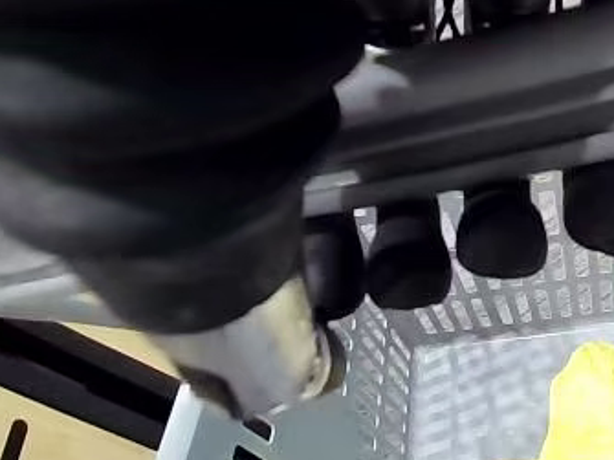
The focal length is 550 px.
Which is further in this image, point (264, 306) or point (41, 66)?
point (264, 306)

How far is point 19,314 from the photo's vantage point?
0.399 ft

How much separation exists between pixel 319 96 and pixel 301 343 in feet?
0.138

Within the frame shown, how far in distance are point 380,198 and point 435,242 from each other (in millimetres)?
26

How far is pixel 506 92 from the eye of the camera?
7.6 centimetres

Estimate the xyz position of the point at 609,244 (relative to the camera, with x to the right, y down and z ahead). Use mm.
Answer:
(63, 3, 107)

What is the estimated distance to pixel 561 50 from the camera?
72 millimetres

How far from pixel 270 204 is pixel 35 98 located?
0.024 m

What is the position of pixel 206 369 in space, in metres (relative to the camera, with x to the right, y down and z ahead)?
(-0.014, 0.021, 0.085)

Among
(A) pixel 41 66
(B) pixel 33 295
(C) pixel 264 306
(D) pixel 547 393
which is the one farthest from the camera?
(D) pixel 547 393

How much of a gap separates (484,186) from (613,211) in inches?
1.04

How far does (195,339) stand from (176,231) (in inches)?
0.89

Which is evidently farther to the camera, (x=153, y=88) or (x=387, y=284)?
(x=387, y=284)

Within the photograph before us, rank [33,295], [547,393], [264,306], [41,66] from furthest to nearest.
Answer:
[547,393], [33,295], [264,306], [41,66]

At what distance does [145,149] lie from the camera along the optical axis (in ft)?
0.178

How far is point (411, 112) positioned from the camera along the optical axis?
0.082 m

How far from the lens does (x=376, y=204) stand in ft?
0.330

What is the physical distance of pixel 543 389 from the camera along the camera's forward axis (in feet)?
1.101

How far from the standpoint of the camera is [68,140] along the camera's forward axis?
0.053 m

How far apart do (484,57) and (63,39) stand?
5.4 centimetres

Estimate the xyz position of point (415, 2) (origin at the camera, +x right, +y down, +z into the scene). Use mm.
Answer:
(20, -41, 99)

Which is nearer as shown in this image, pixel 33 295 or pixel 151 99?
pixel 151 99

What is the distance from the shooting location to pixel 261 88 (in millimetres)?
54
